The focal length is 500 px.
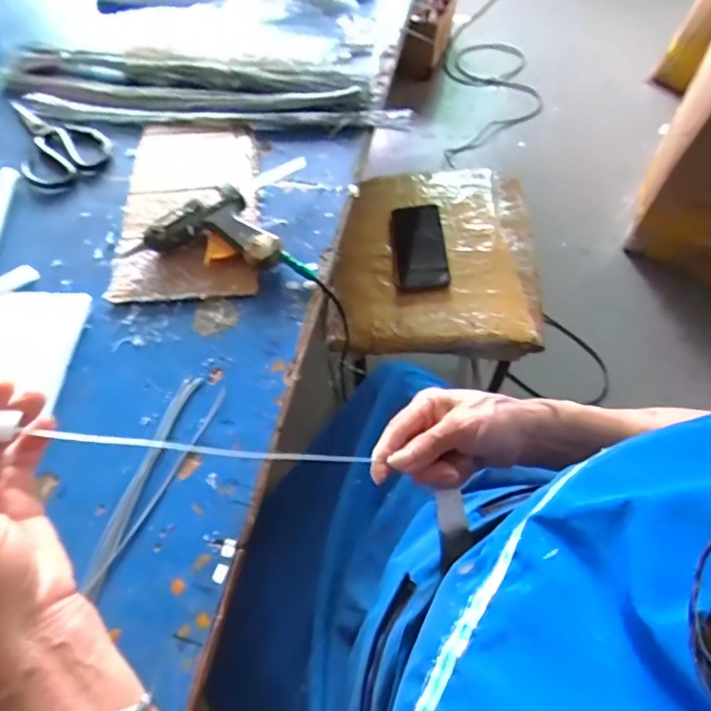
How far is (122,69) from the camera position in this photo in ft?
2.18

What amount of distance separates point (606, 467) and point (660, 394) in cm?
103.3

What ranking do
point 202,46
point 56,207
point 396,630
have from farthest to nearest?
point 202,46, point 56,207, point 396,630

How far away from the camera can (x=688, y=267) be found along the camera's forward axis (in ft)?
3.82

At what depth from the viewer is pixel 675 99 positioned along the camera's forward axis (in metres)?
1.34

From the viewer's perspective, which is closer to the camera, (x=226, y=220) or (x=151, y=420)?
(x=151, y=420)

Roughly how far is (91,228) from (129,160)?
0.359 feet

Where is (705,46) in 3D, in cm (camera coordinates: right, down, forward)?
(82.0, -72.5, 120.8)

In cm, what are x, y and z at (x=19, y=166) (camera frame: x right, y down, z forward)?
(-39.5, -22.2, 59.2)

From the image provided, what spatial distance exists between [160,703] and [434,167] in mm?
1577

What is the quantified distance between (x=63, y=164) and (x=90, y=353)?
0.27m

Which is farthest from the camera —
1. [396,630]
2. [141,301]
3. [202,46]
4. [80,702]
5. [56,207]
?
[202,46]

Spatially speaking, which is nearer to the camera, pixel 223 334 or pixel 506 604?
pixel 506 604

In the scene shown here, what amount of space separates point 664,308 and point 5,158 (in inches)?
50.11

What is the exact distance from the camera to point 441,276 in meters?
0.75

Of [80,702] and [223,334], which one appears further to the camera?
[223,334]

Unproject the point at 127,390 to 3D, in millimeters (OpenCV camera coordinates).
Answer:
(-207, 32, 456)

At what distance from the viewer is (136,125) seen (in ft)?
2.08

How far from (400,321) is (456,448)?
0.40 metres

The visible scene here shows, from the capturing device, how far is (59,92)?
654 mm

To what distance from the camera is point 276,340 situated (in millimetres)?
478

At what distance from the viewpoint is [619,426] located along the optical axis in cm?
38.5

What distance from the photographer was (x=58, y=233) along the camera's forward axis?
0.54 m
